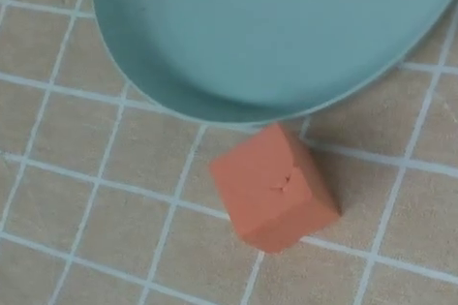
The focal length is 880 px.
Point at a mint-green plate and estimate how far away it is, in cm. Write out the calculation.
Location: (265, 5)
Edges: (96, 16), (439, 16)
Apparent span = 439 − 96 = 343 px
True span ≈ 16.0 cm
Distance from the camera = focal length × true span / apparent span = 880 × 16.0 / 343 = 41.0 cm
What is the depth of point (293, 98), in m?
0.379
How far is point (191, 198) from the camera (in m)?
0.396
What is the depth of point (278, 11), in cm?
39.0
